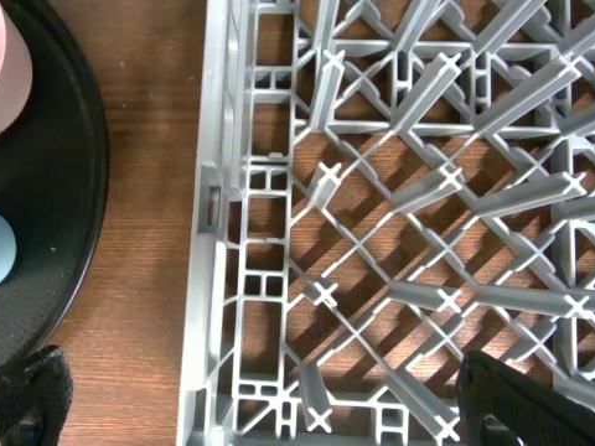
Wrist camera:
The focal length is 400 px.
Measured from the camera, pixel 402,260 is 0.27 meters away.
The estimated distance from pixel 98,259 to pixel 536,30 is 0.33 meters.
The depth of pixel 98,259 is 0.27 meters.
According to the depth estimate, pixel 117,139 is 0.27 meters from the camera.
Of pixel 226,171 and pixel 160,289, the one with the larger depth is pixel 160,289.
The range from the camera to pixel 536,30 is 0.28 meters.
